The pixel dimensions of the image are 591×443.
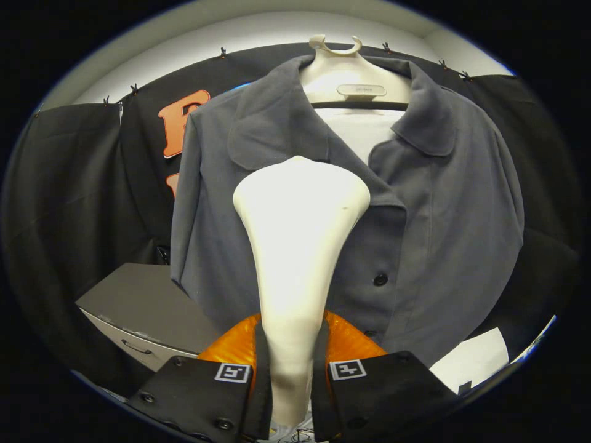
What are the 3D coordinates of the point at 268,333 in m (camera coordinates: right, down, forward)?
(-0.015, 0.072, 0.096)

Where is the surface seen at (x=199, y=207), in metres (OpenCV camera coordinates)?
(-0.105, -0.019, 0.202)

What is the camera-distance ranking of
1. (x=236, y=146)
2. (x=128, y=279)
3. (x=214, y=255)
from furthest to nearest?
(x=128, y=279), (x=214, y=255), (x=236, y=146)

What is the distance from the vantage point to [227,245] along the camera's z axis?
0.643ft

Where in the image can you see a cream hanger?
(350, 77)

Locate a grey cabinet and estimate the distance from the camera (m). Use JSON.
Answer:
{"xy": [150, 307], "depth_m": 0.329}

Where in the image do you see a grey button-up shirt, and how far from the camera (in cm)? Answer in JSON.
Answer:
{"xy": [446, 203], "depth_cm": 15.9}

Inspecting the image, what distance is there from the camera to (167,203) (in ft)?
3.075

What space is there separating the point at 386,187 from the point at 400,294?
0.134 metres

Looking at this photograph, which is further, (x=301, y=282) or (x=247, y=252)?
(x=247, y=252)

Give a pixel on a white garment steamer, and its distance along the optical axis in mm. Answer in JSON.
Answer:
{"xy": [298, 234], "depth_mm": 108}

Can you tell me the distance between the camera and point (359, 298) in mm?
196

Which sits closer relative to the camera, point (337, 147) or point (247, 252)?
point (337, 147)

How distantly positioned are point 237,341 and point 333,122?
20.6 centimetres

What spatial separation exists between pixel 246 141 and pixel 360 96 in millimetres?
124

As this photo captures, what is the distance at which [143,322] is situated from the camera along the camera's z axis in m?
0.282

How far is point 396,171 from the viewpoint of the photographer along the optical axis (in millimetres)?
161

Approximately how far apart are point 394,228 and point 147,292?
55.1cm

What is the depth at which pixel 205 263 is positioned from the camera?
19.8 centimetres

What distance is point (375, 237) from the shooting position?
174 mm

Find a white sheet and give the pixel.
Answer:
(473,363)

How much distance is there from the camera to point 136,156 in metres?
0.816
